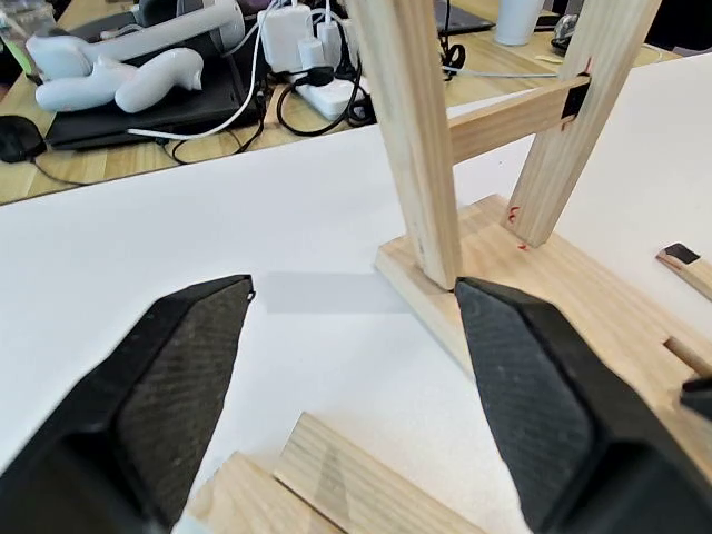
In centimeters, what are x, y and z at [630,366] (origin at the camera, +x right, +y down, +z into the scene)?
(16.9, 5.6, 20.7)

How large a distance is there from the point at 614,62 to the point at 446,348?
20.3 cm

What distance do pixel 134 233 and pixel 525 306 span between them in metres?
0.350

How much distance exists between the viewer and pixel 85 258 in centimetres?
29.8

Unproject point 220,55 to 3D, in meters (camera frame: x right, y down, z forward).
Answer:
(-0.210, -0.348, 0.534)

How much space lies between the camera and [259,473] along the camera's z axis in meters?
0.175

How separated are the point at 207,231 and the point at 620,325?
33.8 cm

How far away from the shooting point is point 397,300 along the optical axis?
26.8cm

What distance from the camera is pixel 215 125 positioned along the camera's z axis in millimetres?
443

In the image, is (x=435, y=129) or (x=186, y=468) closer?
(x=186, y=468)

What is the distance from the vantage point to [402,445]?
0.200 m

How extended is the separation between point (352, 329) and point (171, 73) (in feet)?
1.385

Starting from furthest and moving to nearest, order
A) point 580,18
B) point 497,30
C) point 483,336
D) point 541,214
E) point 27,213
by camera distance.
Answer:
point 497,30 > point 27,213 > point 541,214 > point 580,18 > point 483,336

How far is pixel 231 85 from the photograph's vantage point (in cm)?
48.4

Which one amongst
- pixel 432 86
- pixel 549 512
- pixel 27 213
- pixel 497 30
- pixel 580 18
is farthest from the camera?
pixel 497 30

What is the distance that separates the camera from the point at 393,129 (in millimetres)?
162

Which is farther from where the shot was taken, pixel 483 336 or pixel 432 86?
pixel 432 86

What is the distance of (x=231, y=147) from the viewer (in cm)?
42.5

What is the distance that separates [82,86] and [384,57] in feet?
1.538

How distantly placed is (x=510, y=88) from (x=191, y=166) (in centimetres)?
48.7

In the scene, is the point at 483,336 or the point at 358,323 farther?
the point at 358,323

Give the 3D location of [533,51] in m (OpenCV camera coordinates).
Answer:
(0.339, -0.422, 0.635)

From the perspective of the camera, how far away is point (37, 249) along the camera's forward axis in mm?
304
